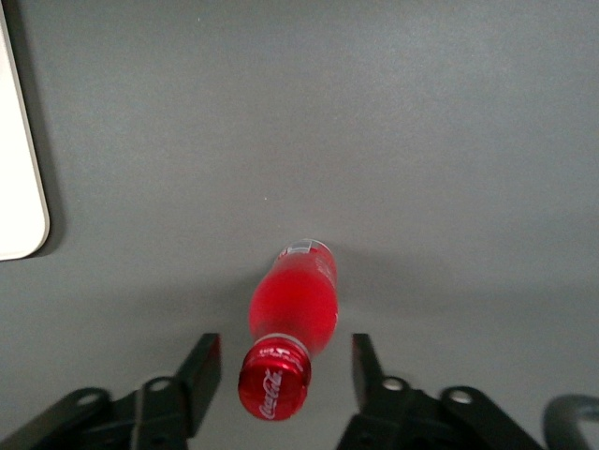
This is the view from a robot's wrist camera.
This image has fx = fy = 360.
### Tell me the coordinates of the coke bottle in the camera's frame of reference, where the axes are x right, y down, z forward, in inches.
(-0.2, 1.4, 6.8)

